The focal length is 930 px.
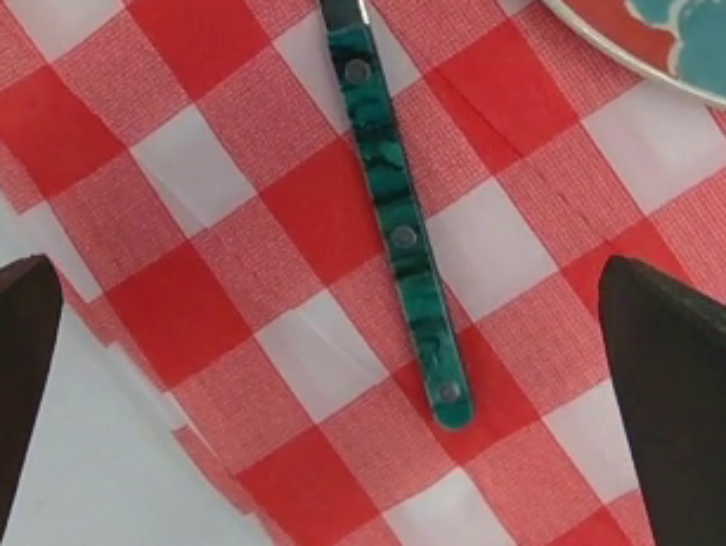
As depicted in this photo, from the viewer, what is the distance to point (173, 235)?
264mm

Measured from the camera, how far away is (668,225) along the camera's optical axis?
0.25 metres

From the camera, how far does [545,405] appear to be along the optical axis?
0.26 m

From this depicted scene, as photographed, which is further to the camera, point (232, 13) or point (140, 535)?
point (140, 535)

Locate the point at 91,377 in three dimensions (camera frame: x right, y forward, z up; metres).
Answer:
(-0.081, 0.279, -0.031)

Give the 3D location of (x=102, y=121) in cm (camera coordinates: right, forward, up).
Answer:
(-7.4, 25.9, 4.3)

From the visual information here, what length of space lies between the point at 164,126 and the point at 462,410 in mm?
115

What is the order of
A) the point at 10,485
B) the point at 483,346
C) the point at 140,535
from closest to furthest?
1. the point at 10,485
2. the point at 483,346
3. the point at 140,535

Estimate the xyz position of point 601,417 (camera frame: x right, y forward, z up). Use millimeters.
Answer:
(65, 263, -39)

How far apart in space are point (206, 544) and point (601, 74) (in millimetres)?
179

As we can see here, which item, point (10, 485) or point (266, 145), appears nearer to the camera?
point (10, 485)

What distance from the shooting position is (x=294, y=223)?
0.853ft

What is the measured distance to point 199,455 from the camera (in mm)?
275

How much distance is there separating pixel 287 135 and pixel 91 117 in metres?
0.06

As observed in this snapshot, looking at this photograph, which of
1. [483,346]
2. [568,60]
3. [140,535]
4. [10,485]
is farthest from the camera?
[140,535]

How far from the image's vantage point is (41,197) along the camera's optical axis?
0.868 ft

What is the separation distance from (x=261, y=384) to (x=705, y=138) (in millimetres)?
139

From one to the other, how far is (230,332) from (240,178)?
0.04 m

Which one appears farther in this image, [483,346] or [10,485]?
[483,346]

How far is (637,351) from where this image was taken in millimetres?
135

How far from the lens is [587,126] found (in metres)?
0.24

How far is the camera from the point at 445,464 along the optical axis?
10.67 inches

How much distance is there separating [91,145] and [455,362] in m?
0.12
